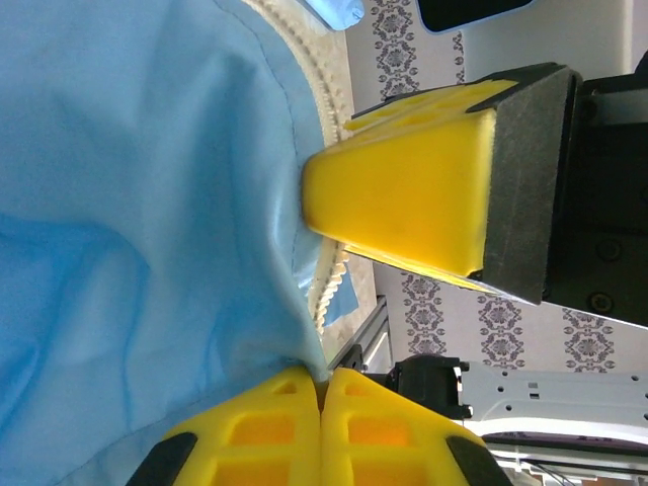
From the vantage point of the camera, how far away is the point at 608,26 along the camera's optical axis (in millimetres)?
116

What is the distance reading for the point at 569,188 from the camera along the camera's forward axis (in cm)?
11.7

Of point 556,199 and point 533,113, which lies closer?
point 533,113

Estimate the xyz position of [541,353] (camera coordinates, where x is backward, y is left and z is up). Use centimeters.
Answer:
(-69.0, -39.2, -18.8)

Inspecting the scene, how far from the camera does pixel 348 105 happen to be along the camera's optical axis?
2.183 ft

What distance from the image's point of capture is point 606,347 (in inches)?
25.77

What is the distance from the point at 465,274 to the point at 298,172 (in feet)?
0.139

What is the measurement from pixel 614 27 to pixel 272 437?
14.4cm

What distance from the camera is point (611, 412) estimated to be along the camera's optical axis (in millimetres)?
354

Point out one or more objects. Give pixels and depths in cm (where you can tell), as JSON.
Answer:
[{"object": "blue fabric", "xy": [132, 203]}, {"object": "zipper teeth", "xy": [330, 113], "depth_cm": 9.2}]

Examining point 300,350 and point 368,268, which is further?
point 368,268

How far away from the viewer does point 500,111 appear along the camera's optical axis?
3.10 inches

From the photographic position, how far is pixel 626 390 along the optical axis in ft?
1.181

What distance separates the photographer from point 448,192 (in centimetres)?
7.9

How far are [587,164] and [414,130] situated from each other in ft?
0.221

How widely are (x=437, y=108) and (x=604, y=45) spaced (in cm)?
6.9

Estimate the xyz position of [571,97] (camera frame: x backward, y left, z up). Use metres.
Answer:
(-0.109, -0.070, 0.041)

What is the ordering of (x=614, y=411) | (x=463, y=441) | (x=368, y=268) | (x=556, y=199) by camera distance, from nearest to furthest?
(x=463, y=441)
(x=556, y=199)
(x=614, y=411)
(x=368, y=268)
